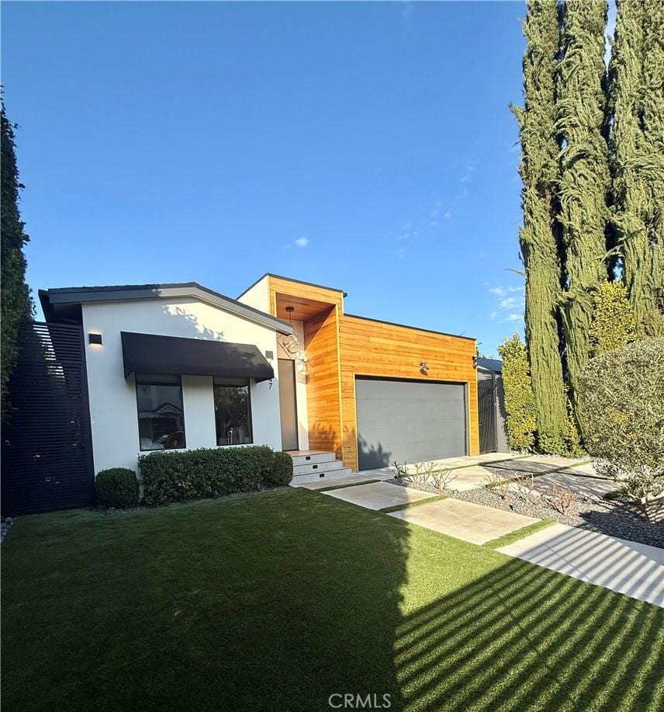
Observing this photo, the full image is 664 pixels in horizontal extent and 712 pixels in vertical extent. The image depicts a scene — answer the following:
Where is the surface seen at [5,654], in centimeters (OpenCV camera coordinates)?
(-233, 213, 253)

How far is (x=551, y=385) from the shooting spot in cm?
1312

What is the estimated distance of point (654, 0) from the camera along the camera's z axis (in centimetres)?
1166

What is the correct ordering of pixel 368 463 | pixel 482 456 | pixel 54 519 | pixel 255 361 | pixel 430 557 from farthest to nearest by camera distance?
pixel 482 456 > pixel 368 463 > pixel 255 361 > pixel 54 519 > pixel 430 557

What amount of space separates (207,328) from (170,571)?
5.88 meters

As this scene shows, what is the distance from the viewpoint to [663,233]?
11.4 metres

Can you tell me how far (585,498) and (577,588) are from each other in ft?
13.9

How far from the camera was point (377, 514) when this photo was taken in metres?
6.05

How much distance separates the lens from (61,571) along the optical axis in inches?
154

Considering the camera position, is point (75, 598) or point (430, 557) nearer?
point (75, 598)

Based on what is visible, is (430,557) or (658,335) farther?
(658,335)

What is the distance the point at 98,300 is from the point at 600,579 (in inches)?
354

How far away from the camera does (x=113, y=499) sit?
6676 mm

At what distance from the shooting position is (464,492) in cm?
754

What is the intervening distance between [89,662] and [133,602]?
0.83 m

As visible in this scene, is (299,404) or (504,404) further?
(504,404)

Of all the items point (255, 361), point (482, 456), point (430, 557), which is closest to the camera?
point (430, 557)

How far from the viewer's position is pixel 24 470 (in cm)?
640

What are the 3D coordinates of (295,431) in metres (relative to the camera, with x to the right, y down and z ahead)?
(-1.18, 2.42, 11.41)

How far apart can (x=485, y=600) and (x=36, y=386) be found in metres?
7.88

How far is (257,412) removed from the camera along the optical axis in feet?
30.2

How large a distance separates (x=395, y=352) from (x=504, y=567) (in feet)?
27.5

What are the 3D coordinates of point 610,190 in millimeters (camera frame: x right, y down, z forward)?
(9832, -5841, 12562)
